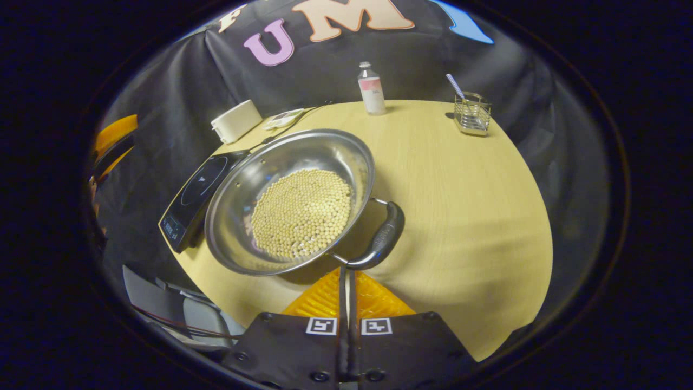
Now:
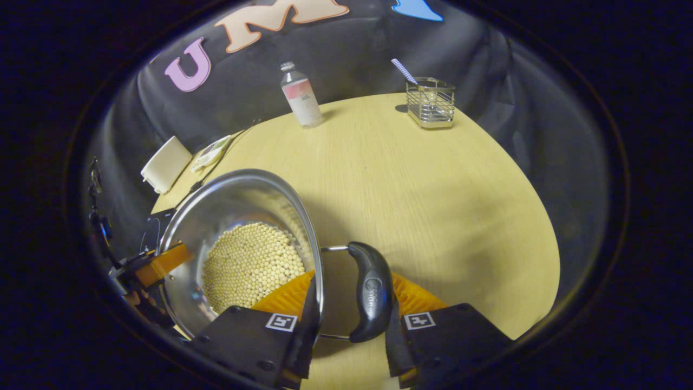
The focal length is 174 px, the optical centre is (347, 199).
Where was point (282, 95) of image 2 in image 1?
[357, 86]
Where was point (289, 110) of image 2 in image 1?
[359, 99]
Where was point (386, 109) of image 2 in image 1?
[438, 113]
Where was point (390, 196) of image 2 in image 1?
[422, 169]
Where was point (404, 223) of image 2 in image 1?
[427, 186]
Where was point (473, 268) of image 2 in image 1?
[469, 229]
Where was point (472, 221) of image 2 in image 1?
[477, 198]
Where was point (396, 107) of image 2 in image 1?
[446, 113]
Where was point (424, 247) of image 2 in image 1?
[436, 203]
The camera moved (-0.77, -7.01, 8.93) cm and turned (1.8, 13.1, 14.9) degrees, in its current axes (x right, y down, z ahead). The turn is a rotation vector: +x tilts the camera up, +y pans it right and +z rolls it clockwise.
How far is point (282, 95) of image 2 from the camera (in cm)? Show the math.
Same point in image 1: (357, 86)
Lens distortion: too large to triangulate
Depth ≈ 44.2 cm
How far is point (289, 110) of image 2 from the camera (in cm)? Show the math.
Same point in image 1: (359, 99)
Lens distortion: too large to triangulate
Depth ≈ 49.7 cm
